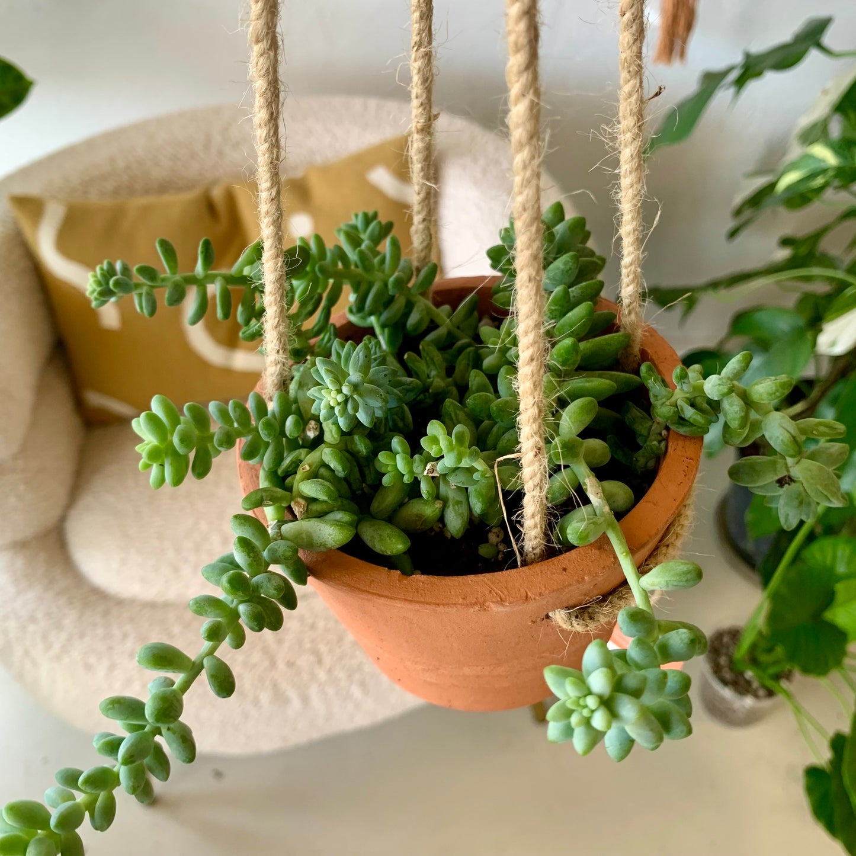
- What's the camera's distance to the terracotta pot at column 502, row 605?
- 43.4 centimeters
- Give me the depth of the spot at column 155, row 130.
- 99.9 centimeters
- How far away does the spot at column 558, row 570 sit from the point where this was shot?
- 43.8 centimeters
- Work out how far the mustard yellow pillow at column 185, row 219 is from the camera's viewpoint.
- 97.8 centimeters
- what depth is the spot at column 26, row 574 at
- 89.2 centimeters
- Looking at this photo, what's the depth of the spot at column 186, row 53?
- 102.4 centimeters
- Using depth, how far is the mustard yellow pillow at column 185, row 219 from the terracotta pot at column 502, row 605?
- 66.7 centimeters
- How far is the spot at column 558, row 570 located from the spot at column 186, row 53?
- 79.5 centimeters
